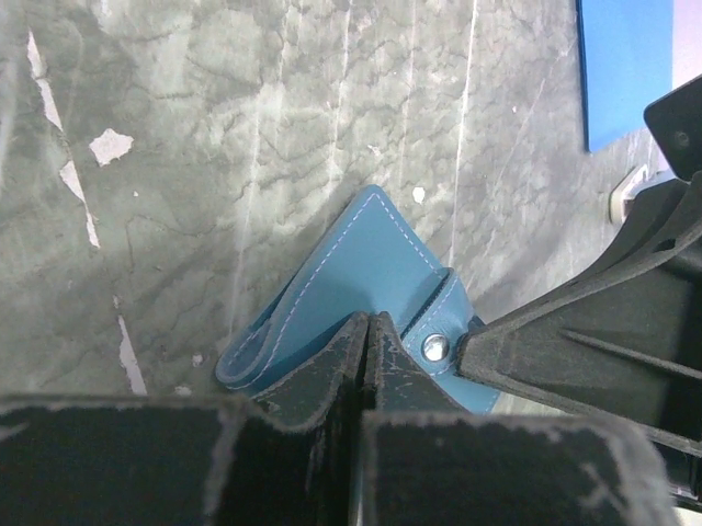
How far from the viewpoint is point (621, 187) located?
384 millimetres

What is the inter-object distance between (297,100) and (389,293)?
2.59 inches

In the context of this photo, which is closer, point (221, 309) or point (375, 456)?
point (375, 456)

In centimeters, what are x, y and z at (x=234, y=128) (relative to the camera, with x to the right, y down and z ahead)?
(-3.0, -3.5, 12.6)

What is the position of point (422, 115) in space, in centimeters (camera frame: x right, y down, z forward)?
(2.9, -5.8, 18.5)

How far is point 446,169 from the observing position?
0.200 m

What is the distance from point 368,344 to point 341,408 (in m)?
0.039

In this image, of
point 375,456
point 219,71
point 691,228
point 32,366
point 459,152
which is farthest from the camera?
point 459,152

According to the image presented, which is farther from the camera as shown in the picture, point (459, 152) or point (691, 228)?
point (459, 152)

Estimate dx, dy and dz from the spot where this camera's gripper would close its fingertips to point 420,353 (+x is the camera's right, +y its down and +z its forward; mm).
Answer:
(19, 12, 9)

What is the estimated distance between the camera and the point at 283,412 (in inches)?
2.94

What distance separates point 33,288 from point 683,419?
181 mm

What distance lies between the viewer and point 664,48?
16.90 inches

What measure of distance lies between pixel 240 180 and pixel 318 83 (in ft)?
0.138

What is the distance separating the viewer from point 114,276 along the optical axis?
0.107m

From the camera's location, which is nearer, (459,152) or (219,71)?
(219,71)

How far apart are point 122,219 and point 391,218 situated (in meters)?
0.080

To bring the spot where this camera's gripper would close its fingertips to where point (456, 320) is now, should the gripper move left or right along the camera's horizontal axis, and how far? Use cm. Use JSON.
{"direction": "right", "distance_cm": 3.3}

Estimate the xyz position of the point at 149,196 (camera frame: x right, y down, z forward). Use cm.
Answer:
(-4.6, -1.5, 11.2)

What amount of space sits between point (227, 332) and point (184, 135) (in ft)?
0.167

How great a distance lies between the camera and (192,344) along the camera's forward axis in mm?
121

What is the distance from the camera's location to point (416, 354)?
0.157 metres

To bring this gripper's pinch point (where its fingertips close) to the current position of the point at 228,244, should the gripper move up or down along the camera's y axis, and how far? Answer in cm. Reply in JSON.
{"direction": "up", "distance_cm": 2.3}

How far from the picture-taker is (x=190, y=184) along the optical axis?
119 millimetres

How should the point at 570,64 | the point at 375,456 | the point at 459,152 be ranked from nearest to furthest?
the point at 375,456
the point at 459,152
the point at 570,64

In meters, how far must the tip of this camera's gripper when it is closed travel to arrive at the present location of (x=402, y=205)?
0.052

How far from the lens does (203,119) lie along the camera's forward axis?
0.394 ft
